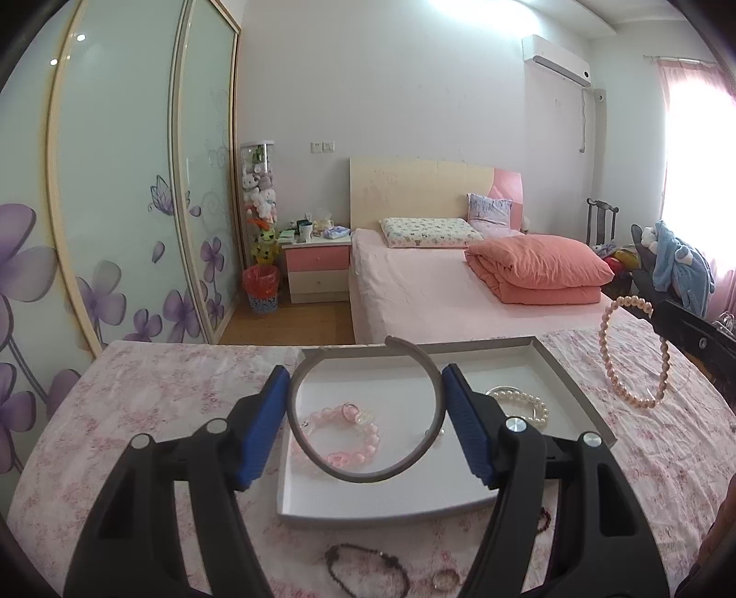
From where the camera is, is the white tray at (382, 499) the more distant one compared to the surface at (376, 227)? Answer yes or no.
No

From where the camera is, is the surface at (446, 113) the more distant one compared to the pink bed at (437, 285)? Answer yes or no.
Yes

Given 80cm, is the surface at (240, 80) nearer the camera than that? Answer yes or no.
No

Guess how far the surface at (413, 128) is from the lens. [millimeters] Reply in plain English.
The z-distance from the camera to the surface at (413, 128) is 1851mm.

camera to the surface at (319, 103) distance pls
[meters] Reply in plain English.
The surface at (319, 103) sits 1.692m from the camera.

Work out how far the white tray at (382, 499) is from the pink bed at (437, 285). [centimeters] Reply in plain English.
The pink bed at (437, 285) lies at a distance from the white tray at (382, 499) of about 116.6cm.

